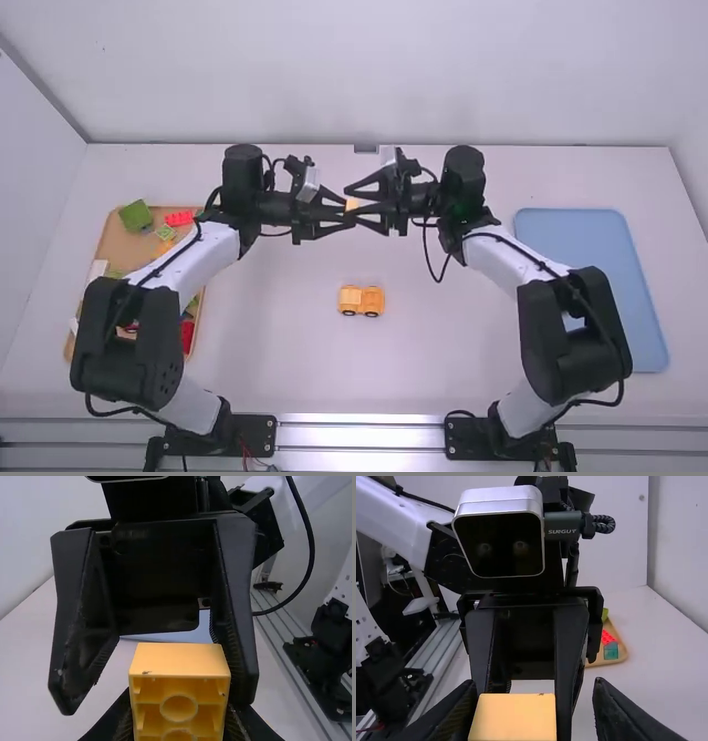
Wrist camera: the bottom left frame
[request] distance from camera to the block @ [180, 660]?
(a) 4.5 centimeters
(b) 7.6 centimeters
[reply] (b) 7.6 centimeters
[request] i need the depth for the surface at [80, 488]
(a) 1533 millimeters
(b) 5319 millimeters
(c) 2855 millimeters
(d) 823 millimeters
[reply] (d) 823 millimeters
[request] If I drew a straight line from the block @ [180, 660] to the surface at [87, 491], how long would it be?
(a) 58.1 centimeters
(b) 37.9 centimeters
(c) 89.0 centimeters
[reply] (c) 89.0 centimeters
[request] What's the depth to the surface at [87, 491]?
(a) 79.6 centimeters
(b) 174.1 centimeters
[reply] (a) 79.6 centimeters
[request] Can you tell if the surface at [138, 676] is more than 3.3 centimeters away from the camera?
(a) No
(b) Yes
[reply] (b) Yes
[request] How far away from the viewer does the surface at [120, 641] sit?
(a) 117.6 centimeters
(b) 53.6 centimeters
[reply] (b) 53.6 centimeters
